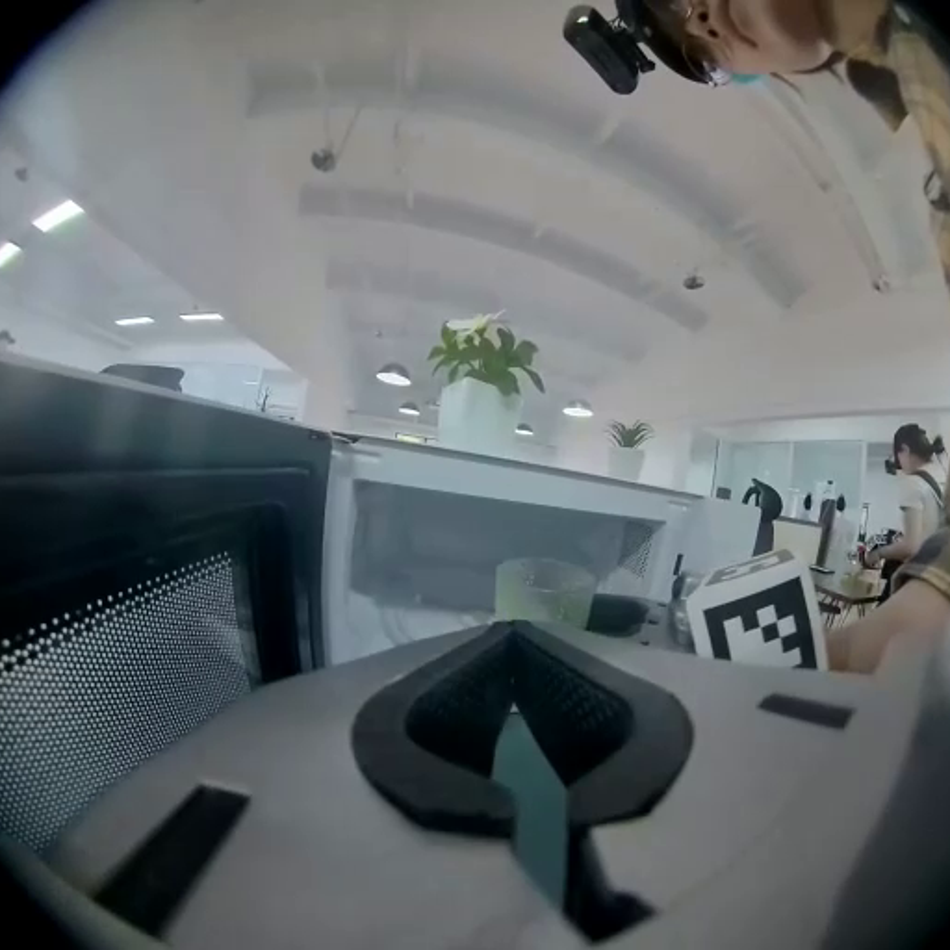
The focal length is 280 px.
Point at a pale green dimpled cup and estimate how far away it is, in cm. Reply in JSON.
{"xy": [533, 589], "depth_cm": 17.7}
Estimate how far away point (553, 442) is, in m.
5.609
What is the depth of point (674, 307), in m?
3.111
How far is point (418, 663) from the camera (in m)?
0.072
